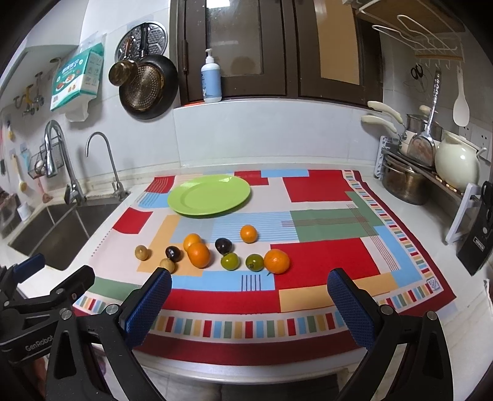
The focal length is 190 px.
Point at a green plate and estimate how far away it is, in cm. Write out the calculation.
Location: (204, 195)
Opposite edges: (167, 201), (250, 188)
Span in the image = sqrt((250 - 167)^2 + (201 - 188)^2) = 84 px
Physical span ≈ 21.7 cm
Depth = focal length * physical span / span in the image = 190 * 21.7 / 84 = 49.1 cm
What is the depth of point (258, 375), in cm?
15.1
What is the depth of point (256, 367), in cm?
16.1
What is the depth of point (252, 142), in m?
0.57
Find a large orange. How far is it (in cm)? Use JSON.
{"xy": [190, 238], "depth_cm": 31.8}
